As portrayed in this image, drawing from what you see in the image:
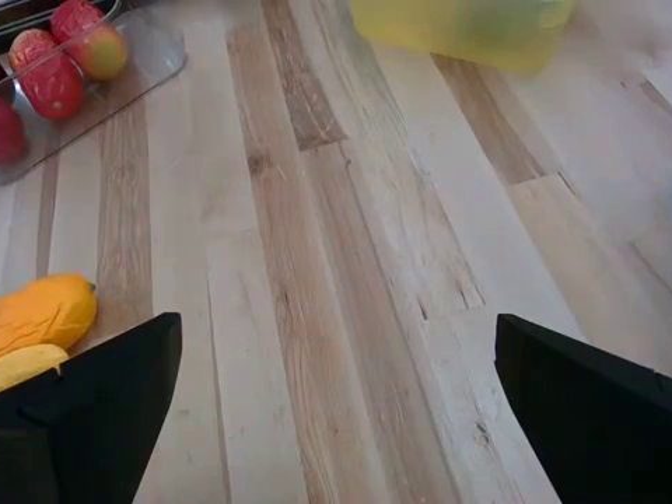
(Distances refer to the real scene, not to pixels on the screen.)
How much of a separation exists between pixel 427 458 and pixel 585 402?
0.635 ft

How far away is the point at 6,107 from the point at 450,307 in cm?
39.9

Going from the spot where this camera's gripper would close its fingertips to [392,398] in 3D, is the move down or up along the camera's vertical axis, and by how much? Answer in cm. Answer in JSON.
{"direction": "down", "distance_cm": 6.7}

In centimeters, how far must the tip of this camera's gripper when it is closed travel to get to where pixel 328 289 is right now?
20.0

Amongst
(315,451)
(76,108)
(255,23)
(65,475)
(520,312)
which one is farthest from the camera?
(255,23)

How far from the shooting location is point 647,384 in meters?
0.073

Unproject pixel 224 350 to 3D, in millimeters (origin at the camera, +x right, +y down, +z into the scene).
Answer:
(-74, 66, 297)

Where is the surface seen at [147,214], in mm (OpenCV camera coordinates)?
(-155, -31, 362)

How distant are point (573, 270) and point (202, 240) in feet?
0.835

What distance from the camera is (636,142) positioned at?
1.095ft

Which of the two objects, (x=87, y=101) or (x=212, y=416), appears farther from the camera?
(x=87, y=101)

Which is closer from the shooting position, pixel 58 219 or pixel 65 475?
pixel 65 475

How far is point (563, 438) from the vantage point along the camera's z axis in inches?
3.38

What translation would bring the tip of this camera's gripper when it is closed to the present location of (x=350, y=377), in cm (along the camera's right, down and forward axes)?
(0.8, 5.7, 16.9)

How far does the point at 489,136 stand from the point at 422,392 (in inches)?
7.85

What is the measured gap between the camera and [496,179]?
0.334m

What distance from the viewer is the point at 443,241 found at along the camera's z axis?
316 millimetres

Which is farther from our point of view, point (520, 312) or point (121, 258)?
point (121, 258)

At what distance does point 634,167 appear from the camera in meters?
0.324

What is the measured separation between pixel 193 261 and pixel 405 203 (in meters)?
0.162

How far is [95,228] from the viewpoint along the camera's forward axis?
362 mm

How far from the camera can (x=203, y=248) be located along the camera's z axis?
338 mm

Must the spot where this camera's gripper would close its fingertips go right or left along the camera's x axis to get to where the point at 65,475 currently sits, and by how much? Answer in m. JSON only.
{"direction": "left", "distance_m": 0.039}

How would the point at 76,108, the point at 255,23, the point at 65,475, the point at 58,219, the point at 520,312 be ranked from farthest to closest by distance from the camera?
1. the point at 255,23
2. the point at 76,108
3. the point at 58,219
4. the point at 520,312
5. the point at 65,475

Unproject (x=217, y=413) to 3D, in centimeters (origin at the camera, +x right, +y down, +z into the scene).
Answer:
(-7.4, 10.1, 27.7)

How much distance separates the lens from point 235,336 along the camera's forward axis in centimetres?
30.1

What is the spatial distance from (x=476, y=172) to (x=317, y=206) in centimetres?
11.8
